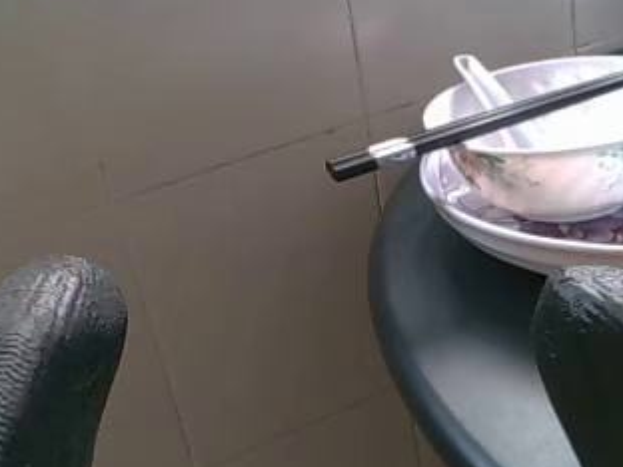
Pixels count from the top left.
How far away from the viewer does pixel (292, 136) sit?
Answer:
Roughly 558 millimetres from the viewpoint.
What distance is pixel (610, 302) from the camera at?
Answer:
Roughly 89 millimetres from the viewpoint.
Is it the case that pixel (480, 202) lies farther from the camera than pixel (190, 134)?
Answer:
no
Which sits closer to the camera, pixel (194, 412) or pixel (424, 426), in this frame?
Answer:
Pixel (424, 426).
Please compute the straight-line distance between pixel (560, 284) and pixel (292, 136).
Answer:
Just about 466 millimetres.
